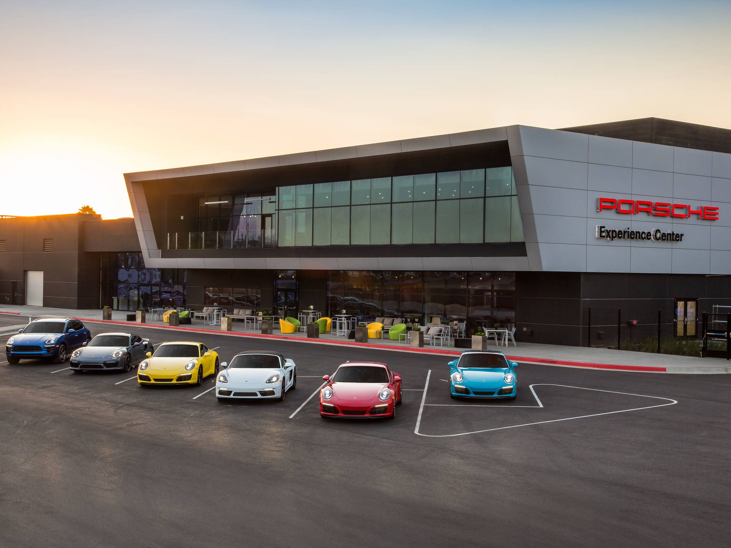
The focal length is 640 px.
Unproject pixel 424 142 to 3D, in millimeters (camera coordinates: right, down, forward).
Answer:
(2803, -6299, 30406)

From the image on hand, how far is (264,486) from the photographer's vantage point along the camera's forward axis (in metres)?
9.59

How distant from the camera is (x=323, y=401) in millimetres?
14475

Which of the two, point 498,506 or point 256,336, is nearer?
point 498,506

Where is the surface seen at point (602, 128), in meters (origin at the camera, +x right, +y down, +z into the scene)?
(14.76, -9.07, 39.57)

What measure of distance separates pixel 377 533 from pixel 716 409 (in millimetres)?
12087

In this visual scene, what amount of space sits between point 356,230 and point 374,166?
3864mm

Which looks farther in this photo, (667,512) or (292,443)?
(292,443)

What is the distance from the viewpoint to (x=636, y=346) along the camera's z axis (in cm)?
2993

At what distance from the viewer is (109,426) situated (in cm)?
1350

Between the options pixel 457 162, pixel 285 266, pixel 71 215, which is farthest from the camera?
pixel 71 215

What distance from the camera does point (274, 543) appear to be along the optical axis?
746 centimetres

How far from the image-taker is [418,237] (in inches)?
1315

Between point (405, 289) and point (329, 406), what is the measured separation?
858 inches

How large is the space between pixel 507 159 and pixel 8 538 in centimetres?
2678

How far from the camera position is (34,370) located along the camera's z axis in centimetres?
2147

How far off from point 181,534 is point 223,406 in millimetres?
8392

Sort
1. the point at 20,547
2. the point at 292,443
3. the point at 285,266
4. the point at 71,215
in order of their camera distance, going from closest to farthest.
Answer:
the point at 20,547 < the point at 292,443 < the point at 285,266 < the point at 71,215

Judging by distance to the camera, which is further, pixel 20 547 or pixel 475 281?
pixel 475 281

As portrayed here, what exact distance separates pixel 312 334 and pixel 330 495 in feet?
79.2

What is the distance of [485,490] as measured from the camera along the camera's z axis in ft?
31.2

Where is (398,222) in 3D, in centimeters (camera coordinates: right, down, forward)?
(177, -280, 3424)

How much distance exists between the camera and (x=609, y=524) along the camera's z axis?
26.8 ft
